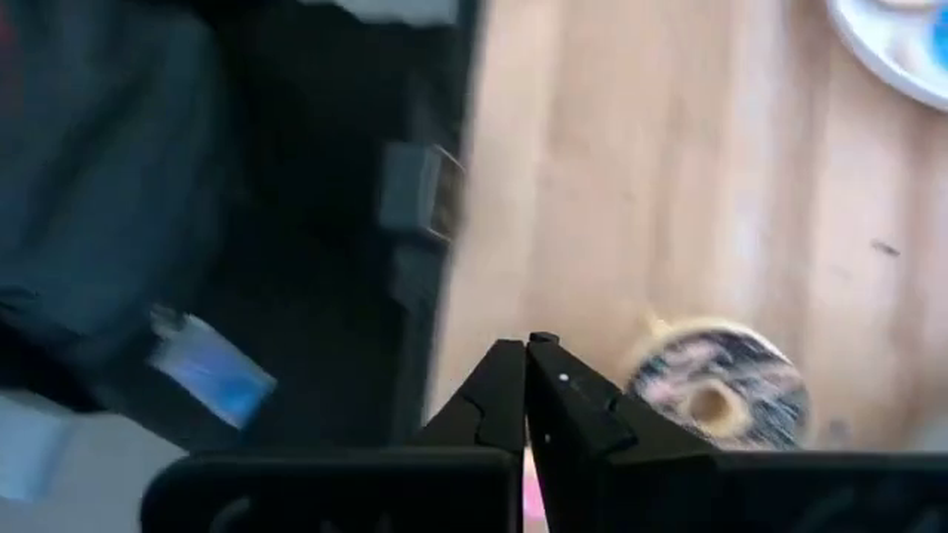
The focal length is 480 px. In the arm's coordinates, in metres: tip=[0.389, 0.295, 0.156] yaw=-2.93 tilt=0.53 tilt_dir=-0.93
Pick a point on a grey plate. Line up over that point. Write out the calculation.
Grey plate: pixel (870, 24)
Where the gripper would land: (565, 335)
Offset right in the image ≈ 0.142 m
Offset up in the image ≈ 0.144 m
Image right, in the arm's axes = (cos(yaw), sin(yaw)) = (cos(-2.93), sin(-2.93)) = (-0.978, -0.210)
Image up, in the arm's axes = (-sin(yaw), cos(yaw)) = (0.210, -0.978)
Move = offset right · image right + offset up · image up = 0.142 · (-0.978, -0.210) + 0.144 · (0.210, -0.978) = (-0.109, -0.171) m
New position = tip + move = (0.389, 0.295) + (-0.109, -0.171) = (0.280, 0.124) m
Length of the move = √((-0.109)² + (-0.171)²) = 0.203 m
Lined up before the move (within 0.02 m)? 0.203 ≥ 0.02, so no
